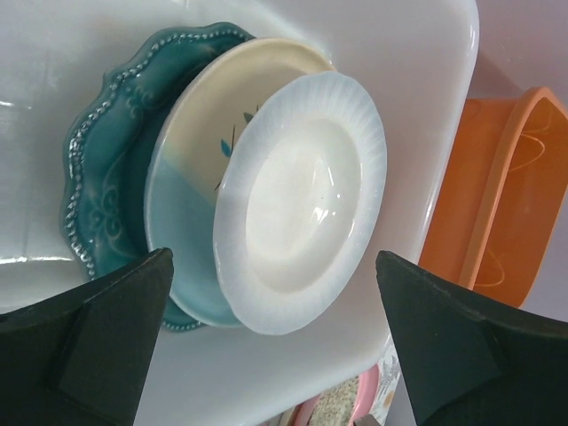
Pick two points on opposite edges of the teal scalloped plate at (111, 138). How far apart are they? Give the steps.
True span ≈ 13.5 cm
Edges: (76, 254), (189, 27)
Span in the image = √((189 - 76)² + (254 - 27)²) = 254 px
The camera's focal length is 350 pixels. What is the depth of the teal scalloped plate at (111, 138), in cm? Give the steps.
Distance from the camera = focal length · true span / span in the image = 350 · 13.5 / 254 = 18.6 cm
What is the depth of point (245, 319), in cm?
20.9
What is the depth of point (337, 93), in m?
0.219
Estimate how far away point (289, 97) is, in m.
0.195
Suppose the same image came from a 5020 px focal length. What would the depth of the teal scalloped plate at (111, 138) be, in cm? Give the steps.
Distance from the camera = focal length · true span / span in the image = 5020 · 13.5 / 254 = 266.8 cm
